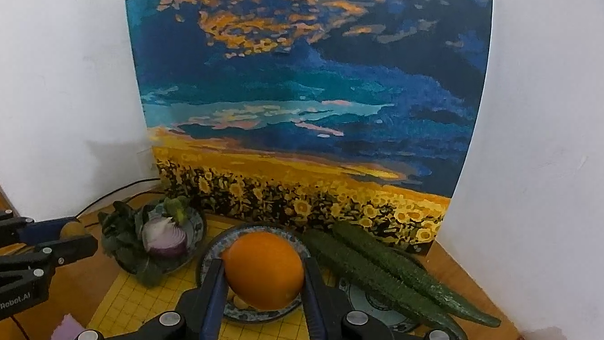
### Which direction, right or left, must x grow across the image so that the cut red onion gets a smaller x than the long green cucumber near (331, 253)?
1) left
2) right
2)

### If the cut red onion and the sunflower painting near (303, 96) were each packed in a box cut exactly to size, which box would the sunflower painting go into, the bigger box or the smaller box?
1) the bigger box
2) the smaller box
1)

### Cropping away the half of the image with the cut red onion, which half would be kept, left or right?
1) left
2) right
2)

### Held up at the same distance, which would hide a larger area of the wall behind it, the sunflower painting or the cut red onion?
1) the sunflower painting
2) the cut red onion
1)

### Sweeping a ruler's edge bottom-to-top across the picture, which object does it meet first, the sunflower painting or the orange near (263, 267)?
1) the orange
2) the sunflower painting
1)

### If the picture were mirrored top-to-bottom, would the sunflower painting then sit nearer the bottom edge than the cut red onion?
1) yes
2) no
1)

